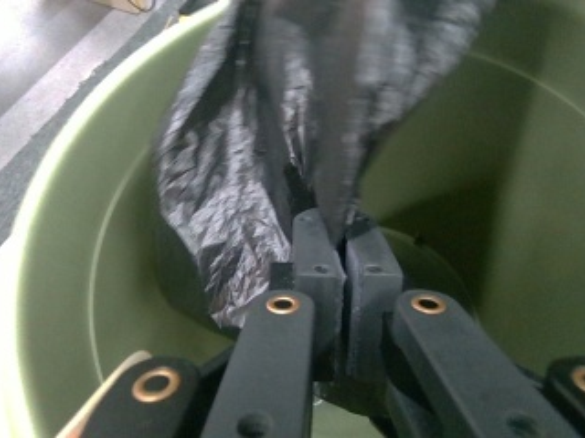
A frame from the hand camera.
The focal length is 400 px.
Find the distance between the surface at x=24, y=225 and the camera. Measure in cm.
12.9
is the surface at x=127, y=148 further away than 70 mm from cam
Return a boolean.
true
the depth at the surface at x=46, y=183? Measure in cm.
13.7
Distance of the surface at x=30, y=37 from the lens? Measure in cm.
158.4
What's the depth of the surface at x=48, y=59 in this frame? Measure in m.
1.499
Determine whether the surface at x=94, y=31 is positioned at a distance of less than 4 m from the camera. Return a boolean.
true
